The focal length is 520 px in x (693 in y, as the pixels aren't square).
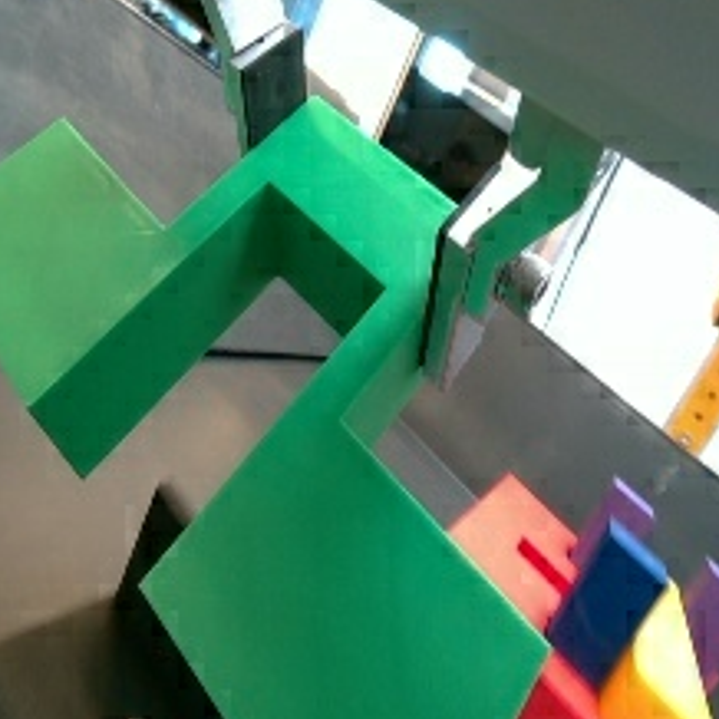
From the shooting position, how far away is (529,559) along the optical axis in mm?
373

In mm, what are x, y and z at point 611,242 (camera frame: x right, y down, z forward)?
(1122, -391, 2364)

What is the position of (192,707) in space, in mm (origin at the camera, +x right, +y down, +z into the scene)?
(-59, 93, 178)

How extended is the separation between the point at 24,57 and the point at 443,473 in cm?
45.9

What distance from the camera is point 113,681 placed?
171 mm

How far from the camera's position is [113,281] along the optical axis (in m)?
0.123

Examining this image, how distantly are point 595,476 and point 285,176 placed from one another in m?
0.474

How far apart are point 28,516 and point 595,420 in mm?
493

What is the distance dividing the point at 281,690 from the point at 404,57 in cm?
298.2

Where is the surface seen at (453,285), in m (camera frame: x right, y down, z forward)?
(0.020, -0.012, 0.114)

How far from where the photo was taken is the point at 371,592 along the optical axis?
95mm

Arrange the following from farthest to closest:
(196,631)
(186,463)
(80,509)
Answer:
(186,463) > (80,509) > (196,631)

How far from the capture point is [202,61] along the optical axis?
465 millimetres

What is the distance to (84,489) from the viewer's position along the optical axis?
237 mm

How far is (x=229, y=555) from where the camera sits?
9.5 centimetres

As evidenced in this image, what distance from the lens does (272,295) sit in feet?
1.650

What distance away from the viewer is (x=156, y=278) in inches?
4.91

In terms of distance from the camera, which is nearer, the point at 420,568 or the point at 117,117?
the point at 420,568

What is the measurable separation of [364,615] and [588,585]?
21.5 centimetres

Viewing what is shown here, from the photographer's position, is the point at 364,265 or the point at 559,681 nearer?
the point at 364,265

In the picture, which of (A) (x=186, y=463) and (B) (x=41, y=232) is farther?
(A) (x=186, y=463)

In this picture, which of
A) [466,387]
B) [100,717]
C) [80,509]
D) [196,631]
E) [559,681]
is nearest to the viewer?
[196,631]

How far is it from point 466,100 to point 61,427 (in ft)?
9.323
